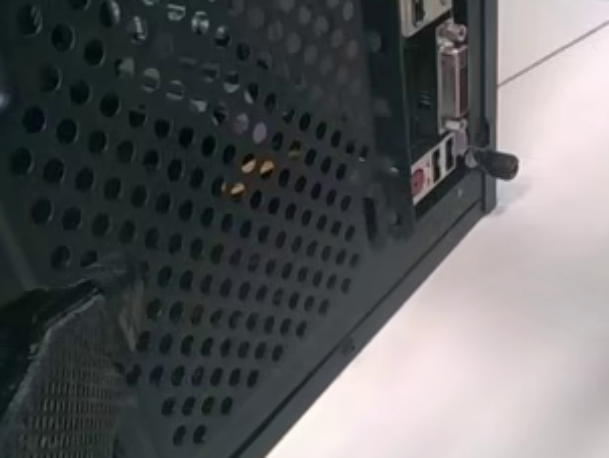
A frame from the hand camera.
> The surface at (180, 3) is how far from the camera? Roughly is fine. Spell it out.
Six inches.
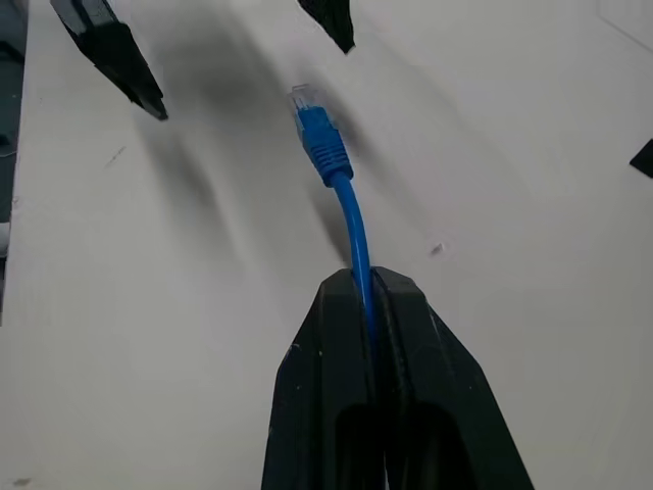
> The surface at (629, 161) is how far from the camera? Roughly is fine. Spell it out.
Eight inches.
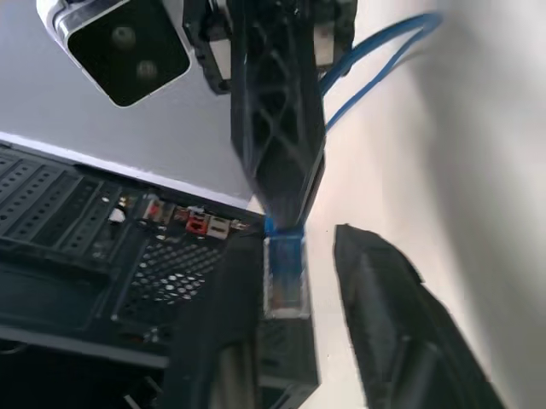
> The surface at (311, 13) is how far from the camera? Roughly is fine. Spell it out.
Four inches.
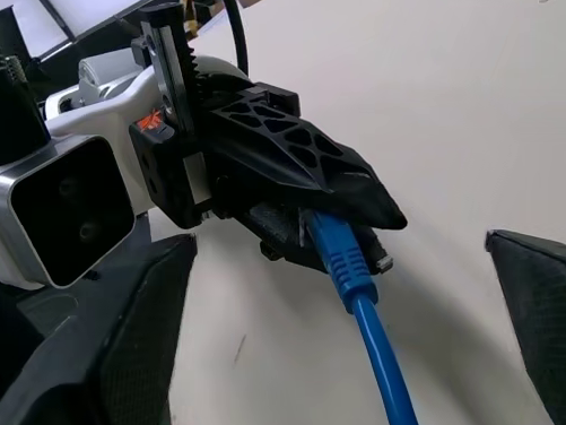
> The surface at (318, 222) is how far from the camera? Roughly is fine. Spell it out.
Five inches.
